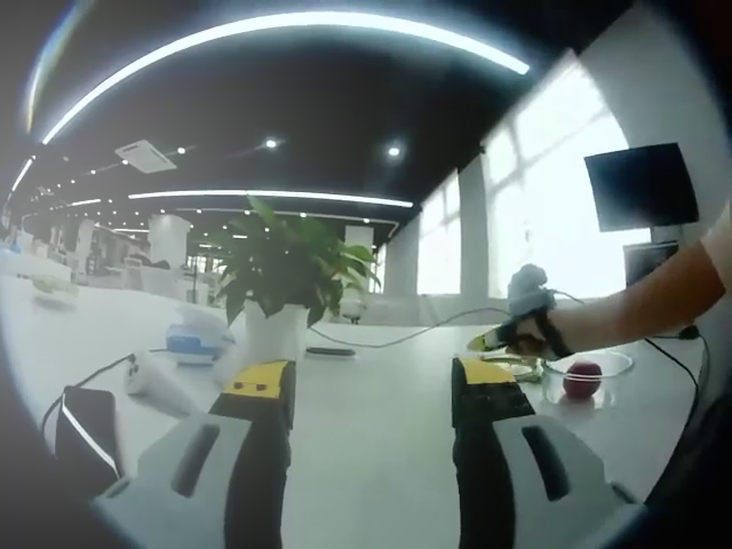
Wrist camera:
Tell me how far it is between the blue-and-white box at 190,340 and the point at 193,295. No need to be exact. About 4.1 meters.
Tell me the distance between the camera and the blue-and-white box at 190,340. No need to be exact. About 0.3 meters.
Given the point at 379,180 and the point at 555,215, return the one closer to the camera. The point at 555,215.
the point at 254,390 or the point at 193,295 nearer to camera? The point at 254,390.
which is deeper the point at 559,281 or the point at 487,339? The point at 559,281.
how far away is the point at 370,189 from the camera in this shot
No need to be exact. About 4.3 meters.
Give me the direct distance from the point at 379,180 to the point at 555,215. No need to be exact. About 3.0 meters.
